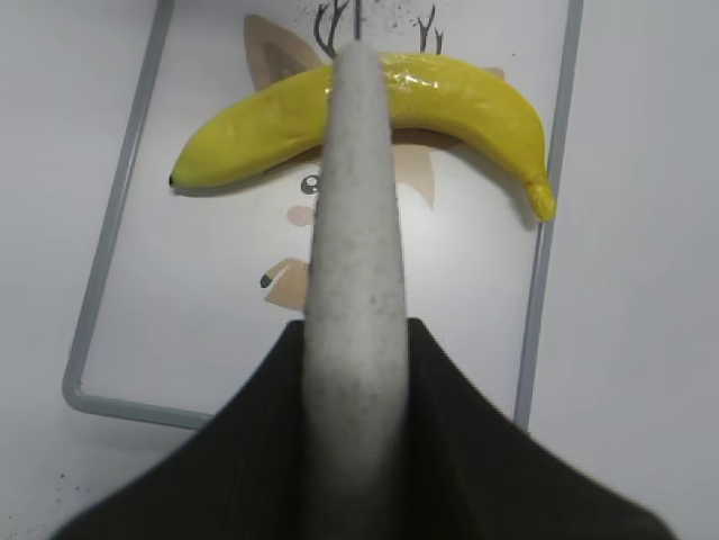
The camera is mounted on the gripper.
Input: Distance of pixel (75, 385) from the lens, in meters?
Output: 0.263 m
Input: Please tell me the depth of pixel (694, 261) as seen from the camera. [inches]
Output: 11.8 in
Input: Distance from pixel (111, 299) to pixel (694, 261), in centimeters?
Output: 30.3 cm
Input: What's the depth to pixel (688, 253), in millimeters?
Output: 300 mm
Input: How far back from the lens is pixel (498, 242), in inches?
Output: 11.4 in
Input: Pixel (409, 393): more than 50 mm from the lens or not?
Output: Yes
